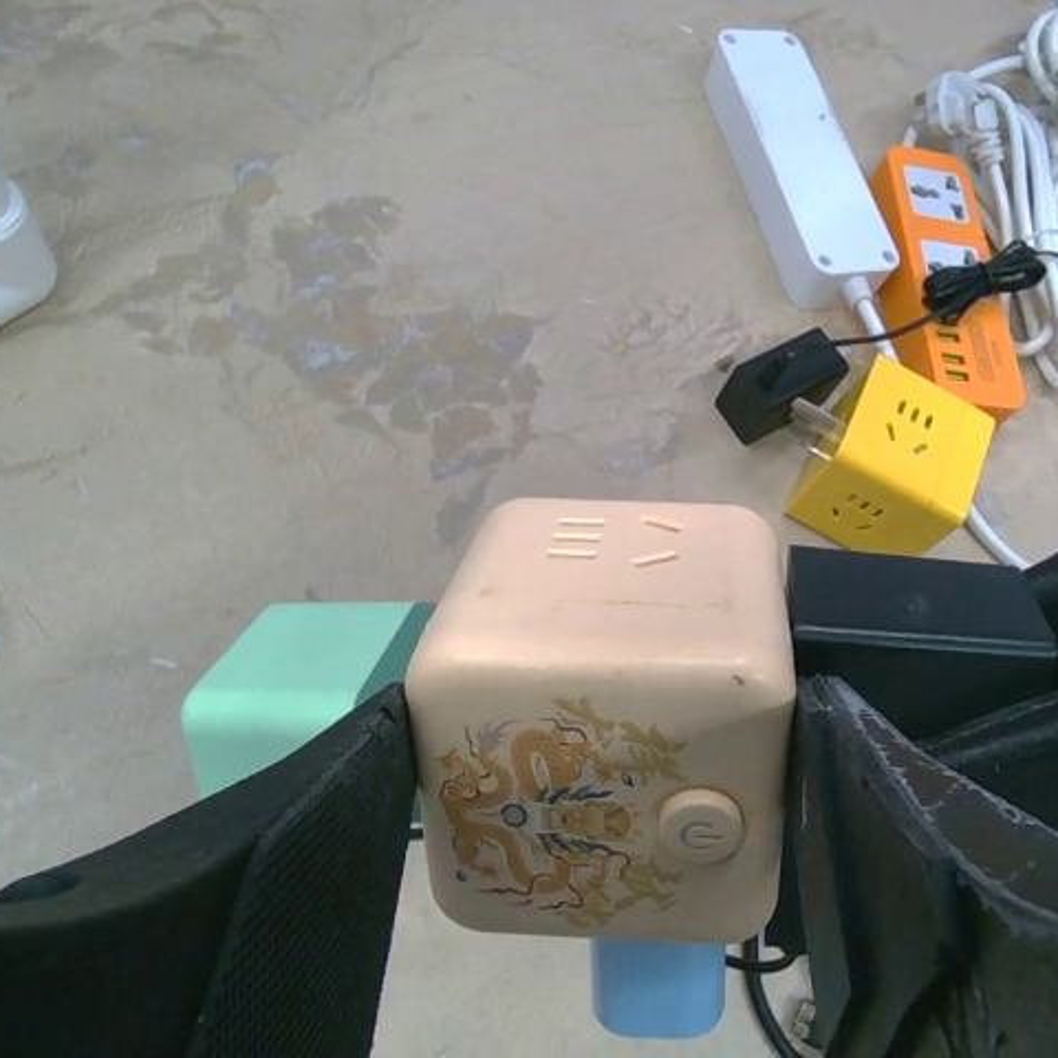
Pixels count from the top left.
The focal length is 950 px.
Sweeping your gaze down the frame from its upper edge, which would you notice first, the black plug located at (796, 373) or the beige cube socket?
Answer:
the black plug
A crop window is centered on the beige cube socket. To re-center it on the black plug, which way should it slide, left or right?
Answer:
right
After swapping the beige cube socket with the black plug, is the beige cube socket on the left or right side of the black plug, as seen by the camera?
Answer:
right
